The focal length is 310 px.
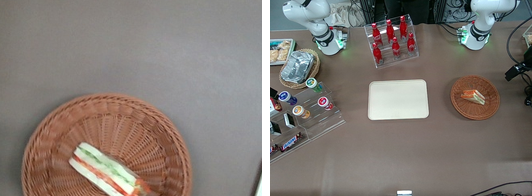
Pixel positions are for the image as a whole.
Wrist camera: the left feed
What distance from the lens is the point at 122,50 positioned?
57.8 cm

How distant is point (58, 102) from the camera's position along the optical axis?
57.3 cm

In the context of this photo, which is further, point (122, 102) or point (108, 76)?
point (108, 76)

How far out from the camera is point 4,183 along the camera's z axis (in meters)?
0.568

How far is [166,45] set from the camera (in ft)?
1.915

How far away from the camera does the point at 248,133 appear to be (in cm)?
59.8

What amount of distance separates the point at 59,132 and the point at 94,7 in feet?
0.756

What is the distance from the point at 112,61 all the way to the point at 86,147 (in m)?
0.162

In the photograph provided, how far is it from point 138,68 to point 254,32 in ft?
0.720

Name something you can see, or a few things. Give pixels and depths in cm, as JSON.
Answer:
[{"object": "sandwich", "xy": [108, 173], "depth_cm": 48.6}]

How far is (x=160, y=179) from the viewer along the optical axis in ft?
1.889

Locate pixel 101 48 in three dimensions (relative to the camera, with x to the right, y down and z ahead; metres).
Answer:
(-0.055, -0.089, 0.576)

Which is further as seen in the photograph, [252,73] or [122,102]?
[252,73]

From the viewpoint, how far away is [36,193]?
530 millimetres

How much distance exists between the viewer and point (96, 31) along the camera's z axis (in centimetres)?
57.5

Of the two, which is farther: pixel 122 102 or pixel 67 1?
pixel 67 1

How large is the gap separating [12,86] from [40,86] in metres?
0.051

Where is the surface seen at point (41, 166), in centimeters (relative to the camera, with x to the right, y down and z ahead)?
(-16.2, 12.4, 54.7)
